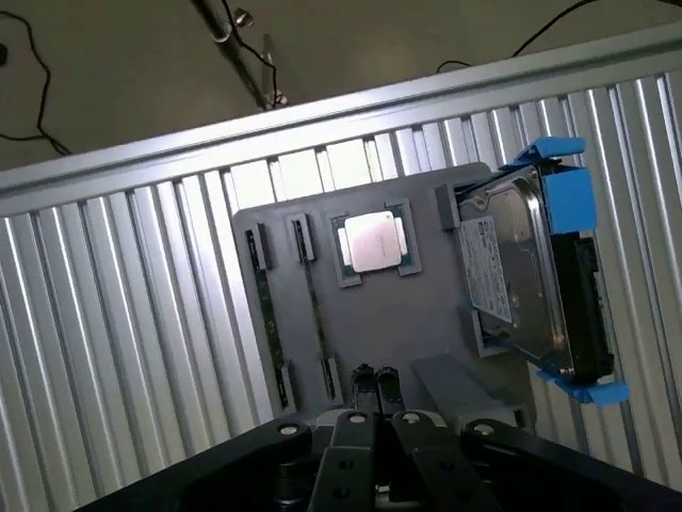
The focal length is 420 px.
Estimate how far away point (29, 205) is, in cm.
33.9
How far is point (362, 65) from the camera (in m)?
1.174
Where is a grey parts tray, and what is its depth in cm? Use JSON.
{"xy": [327, 317], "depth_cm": 32.8}
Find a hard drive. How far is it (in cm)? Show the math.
Position in the image: (526, 272)
Edges: (515, 172), (547, 369)
Apparent size = √((547 − 515)² + (369 − 172)²) = 200 px
Physical size ≈ 9.7 cm
Distance from the camera = focal length × physical size / apparent size = 420 × 9.7 / 200 = 20.4 cm
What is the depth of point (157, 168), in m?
0.339
